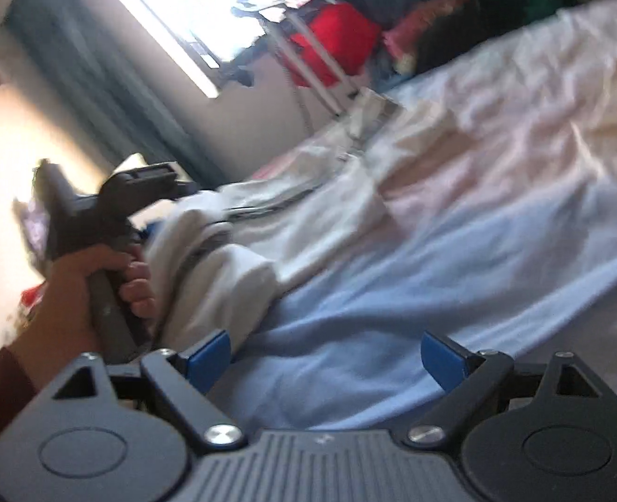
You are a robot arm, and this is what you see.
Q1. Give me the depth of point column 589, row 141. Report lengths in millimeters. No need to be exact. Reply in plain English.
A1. The distance from the camera to point column 589, row 141 comes out to 213mm.

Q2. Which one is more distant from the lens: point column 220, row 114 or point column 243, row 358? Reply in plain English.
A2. Of point column 220, row 114 and point column 243, row 358, the camera is farther from point column 220, row 114.

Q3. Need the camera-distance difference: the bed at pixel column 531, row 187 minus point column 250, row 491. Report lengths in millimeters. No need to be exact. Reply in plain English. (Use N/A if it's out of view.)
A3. Depth-wise, the bed at pixel column 531, row 187 exceeds point column 250, row 491 by 188mm.

